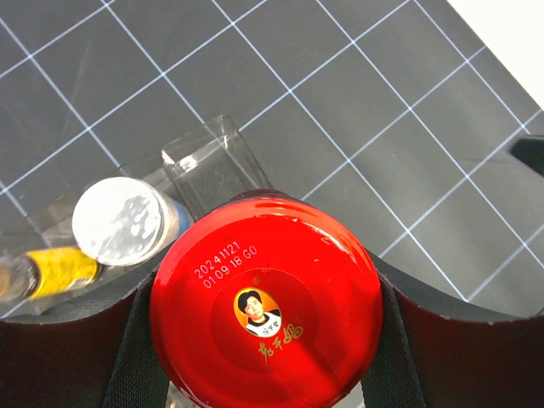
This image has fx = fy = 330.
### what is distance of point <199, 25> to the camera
Close to 39.4 centimetres.

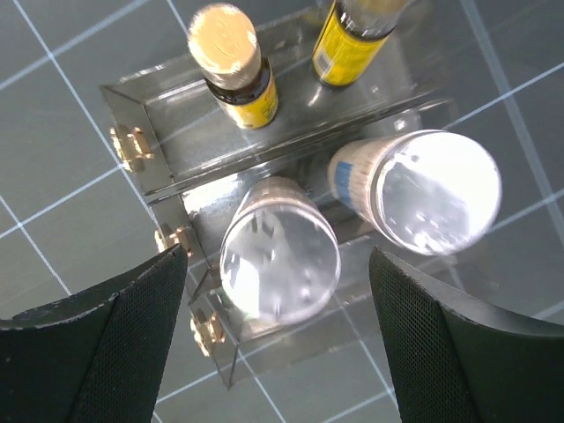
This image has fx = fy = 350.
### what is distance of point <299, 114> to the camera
Close to 29.4 centimetres.

